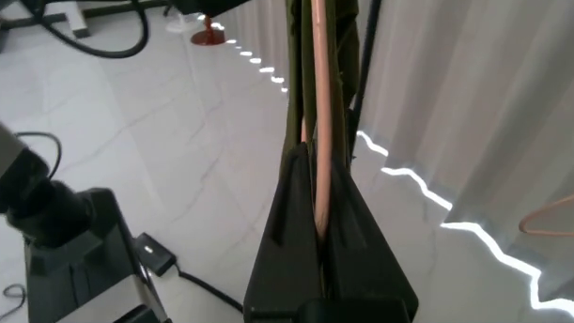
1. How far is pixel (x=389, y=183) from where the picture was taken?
About 5.1 feet
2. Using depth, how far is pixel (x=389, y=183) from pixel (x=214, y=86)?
About 4.5 feet
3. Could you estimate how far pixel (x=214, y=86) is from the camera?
About 7.2 feet
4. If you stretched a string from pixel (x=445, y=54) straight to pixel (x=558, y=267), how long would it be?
About 2.9 feet
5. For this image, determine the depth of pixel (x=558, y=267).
About 3.5 feet
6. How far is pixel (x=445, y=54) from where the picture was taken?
About 3.8 feet
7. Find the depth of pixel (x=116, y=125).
About 6.1 feet
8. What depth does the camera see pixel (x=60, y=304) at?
About 1.3 feet
